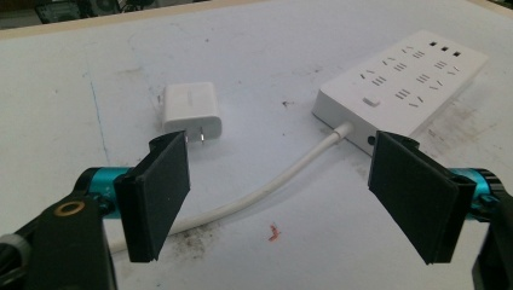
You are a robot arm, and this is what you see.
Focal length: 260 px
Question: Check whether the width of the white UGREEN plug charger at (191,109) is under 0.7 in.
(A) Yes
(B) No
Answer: B

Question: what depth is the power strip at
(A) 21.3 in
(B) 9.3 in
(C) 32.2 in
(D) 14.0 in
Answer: B

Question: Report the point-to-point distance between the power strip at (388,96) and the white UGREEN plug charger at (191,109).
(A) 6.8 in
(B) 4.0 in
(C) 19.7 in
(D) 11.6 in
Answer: A

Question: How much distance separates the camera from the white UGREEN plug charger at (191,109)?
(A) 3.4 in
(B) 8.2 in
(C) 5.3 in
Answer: B

